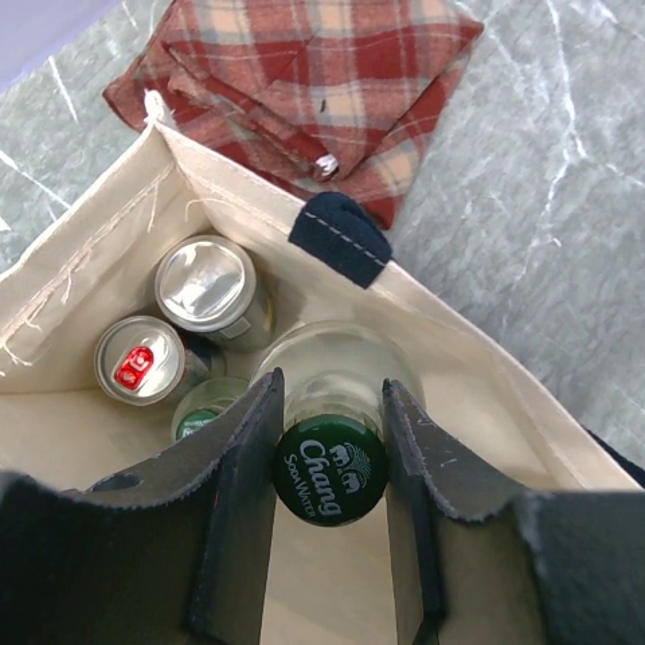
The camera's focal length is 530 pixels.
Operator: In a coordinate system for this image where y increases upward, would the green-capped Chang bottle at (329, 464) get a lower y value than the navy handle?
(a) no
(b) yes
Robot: b
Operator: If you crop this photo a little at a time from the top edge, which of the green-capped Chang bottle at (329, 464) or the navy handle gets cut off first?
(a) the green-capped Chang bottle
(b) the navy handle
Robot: b
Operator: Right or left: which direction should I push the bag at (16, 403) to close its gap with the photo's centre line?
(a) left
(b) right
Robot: b
